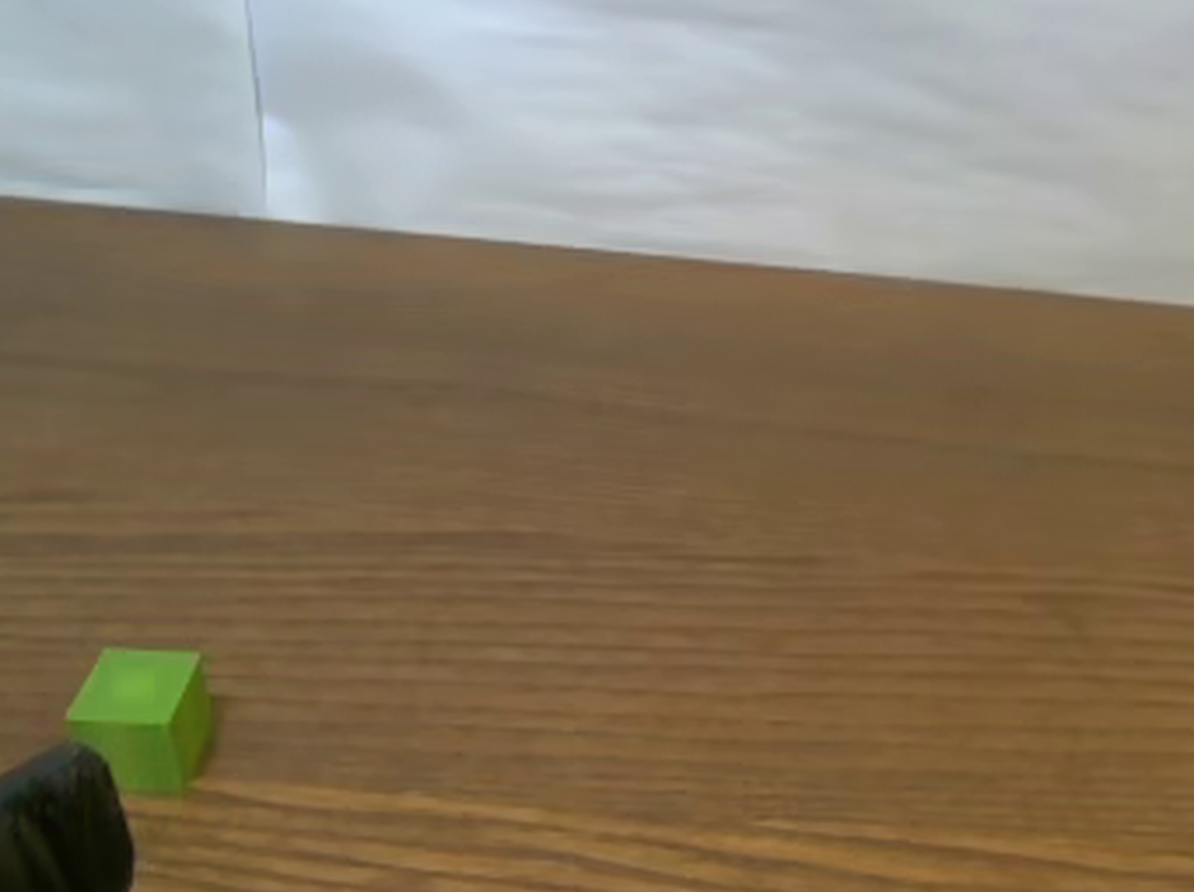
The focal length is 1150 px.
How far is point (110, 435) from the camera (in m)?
0.444
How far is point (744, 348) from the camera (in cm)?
55.6
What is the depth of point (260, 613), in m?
0.369
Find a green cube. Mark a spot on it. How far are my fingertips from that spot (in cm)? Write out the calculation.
Where the fingertips would meet: pixel (684, 819), depth ≈ 9.9 cm
Green cube: pixel (138, 718), depth ≈ 29.6 cm
Forward = object depth − fingertip depth = 29.6 − 9.9 = 19.7 cm
Right of the fingertips ≈ -14.1 cm
Down from the fingertips ≈ 3.5 cm
Straight-line distance = √(forward² + right² + down²) = √(19.7² + (-14.1)² + 3.5²) = 24.5 cm
